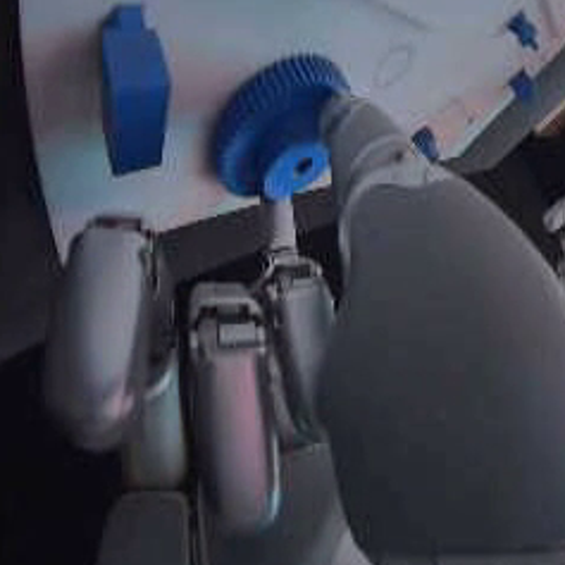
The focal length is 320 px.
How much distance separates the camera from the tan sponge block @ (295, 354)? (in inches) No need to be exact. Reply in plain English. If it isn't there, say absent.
absent
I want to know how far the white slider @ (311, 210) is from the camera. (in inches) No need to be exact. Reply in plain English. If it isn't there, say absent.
absent
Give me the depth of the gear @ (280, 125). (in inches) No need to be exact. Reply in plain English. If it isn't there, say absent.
Relative to the camera, the gear @ (280, 125) sits at a depth of 4 inches.
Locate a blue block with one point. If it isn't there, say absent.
(134, 87)
